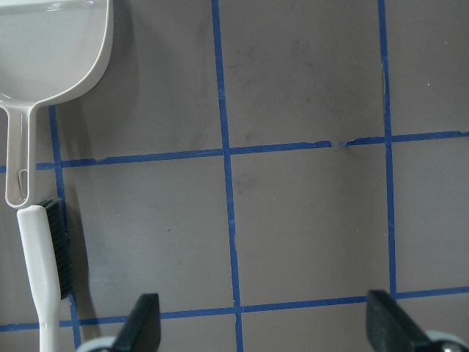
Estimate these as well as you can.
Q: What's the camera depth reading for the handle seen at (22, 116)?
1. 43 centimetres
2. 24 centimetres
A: 1
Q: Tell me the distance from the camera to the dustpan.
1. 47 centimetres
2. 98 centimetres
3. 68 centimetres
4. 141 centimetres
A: 1
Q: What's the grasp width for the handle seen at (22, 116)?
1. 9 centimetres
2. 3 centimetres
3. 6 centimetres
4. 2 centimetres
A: 2
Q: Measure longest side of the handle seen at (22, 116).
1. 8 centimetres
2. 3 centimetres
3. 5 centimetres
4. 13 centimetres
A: 4
